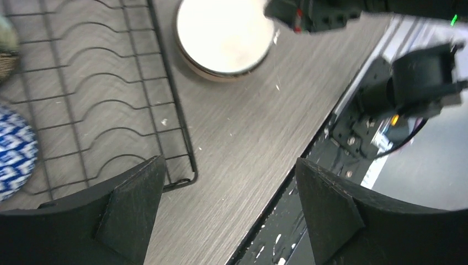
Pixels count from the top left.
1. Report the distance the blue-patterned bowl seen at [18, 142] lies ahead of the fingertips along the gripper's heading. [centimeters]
Close to 6.7 centimeters.
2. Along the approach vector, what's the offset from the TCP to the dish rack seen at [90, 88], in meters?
Approximately 0.158 meters.
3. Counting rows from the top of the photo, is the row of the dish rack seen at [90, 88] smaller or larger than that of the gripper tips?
The row number is smaller for the dish rack seen at [90, 88].
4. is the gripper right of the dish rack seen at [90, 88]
yes
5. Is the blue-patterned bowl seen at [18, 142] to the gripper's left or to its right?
Hmm, left.
